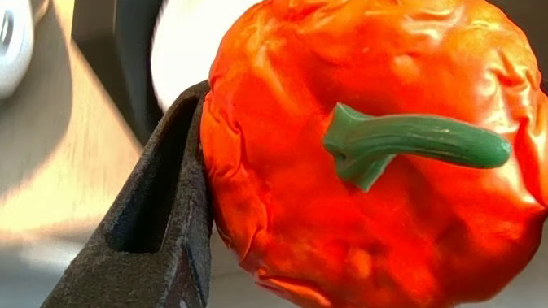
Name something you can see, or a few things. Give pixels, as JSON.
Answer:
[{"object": "tomato", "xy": [382, 144]}]

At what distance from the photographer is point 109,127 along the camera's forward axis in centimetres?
28.5

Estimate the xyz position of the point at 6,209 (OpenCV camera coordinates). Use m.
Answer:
(-0.138, 0.028, 0.291)

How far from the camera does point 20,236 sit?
0.289 metres

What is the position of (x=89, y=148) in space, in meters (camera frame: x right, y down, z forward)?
(-0.095, -0.004, 0.285)

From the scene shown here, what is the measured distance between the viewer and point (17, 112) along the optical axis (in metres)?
0.306

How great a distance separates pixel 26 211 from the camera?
0.286 m

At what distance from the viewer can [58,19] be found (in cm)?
31.8

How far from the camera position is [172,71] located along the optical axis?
250mm

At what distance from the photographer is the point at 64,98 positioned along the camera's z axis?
29.9 centimetres

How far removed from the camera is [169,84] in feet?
0.810
